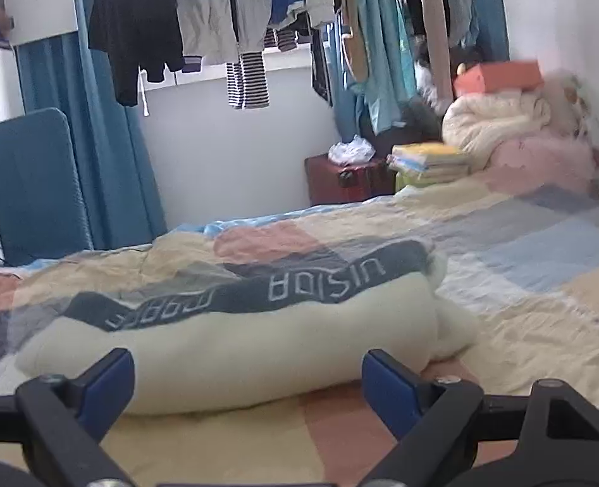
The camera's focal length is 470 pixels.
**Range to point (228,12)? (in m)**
1.727 m

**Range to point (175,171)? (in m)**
2.480 m

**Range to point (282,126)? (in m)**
2.590 m

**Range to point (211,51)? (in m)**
1.791 m

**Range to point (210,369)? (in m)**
0.445 m

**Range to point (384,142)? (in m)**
2.192 m

